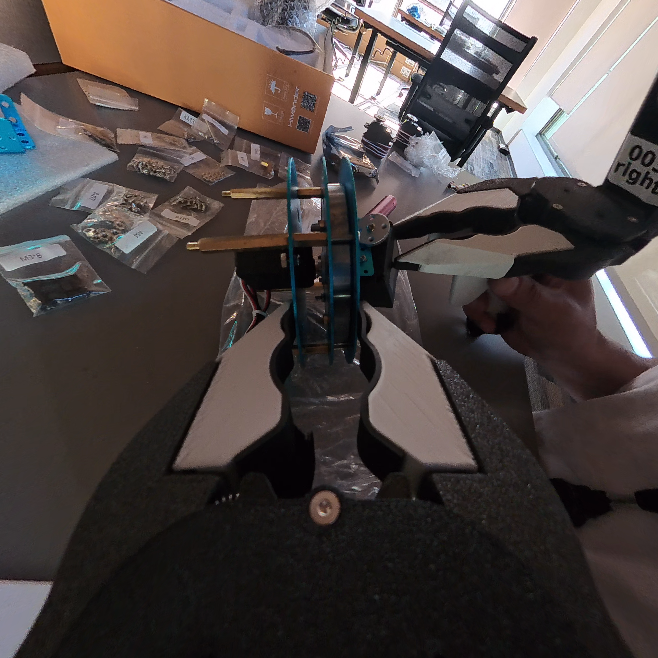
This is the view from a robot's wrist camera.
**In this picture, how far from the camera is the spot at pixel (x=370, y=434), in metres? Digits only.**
0.071

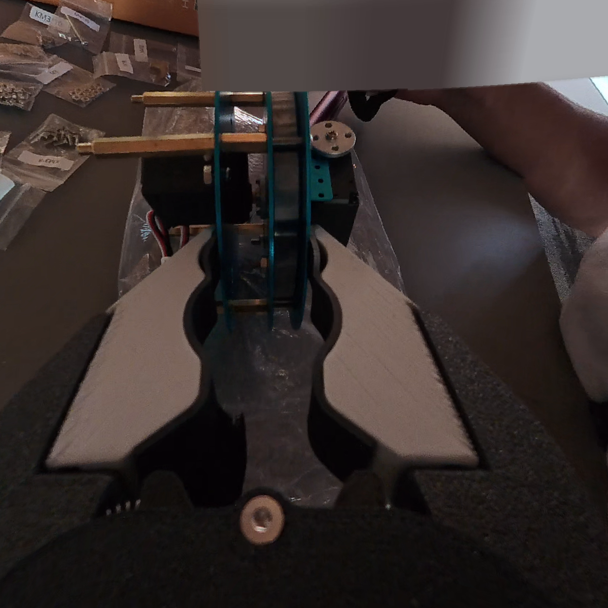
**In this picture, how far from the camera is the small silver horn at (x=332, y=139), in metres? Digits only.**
0.154

